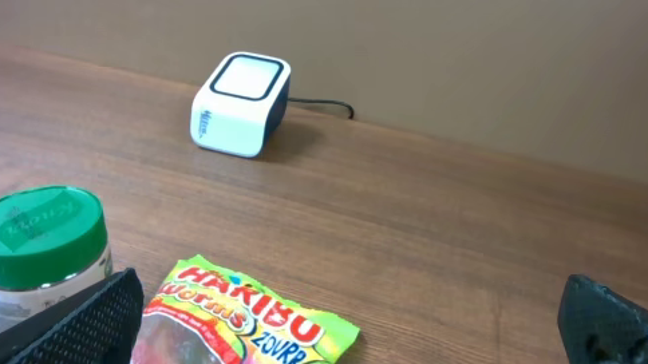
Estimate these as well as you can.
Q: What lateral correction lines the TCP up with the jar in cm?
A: Left 17.2cm.
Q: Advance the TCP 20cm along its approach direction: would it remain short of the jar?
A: Nope.
